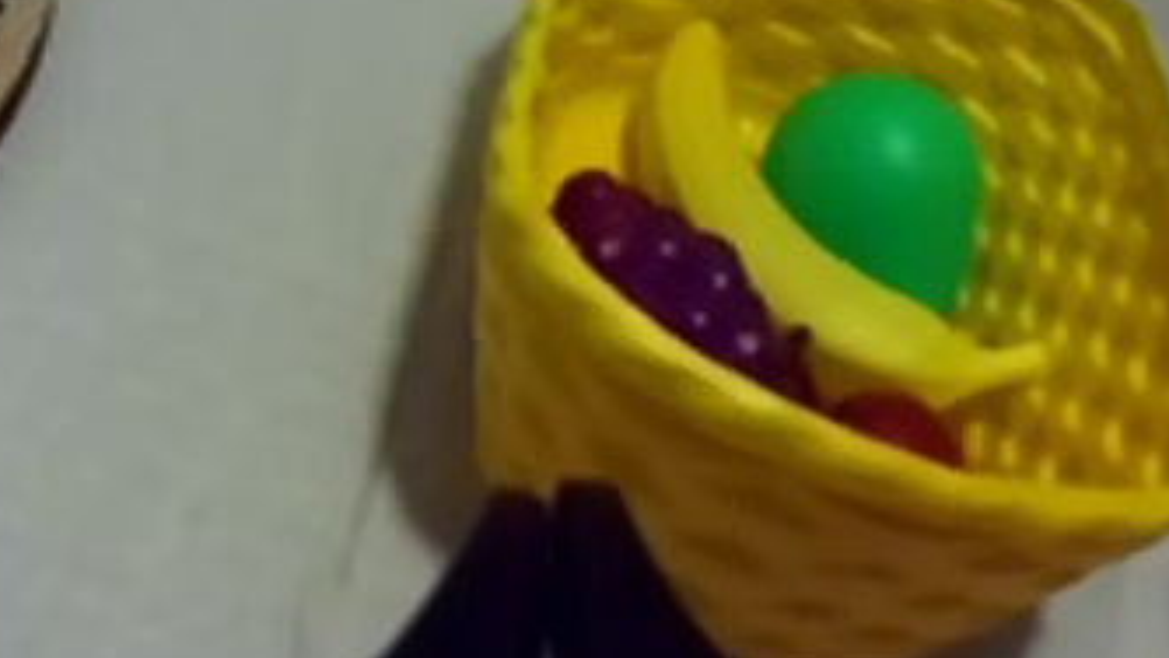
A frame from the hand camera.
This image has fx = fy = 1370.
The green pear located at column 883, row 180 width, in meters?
Around 0.064 meters.

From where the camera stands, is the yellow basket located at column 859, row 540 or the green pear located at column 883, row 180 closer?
The yellow basket.

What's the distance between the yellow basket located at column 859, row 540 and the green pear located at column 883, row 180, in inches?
Around 5.8 inches.

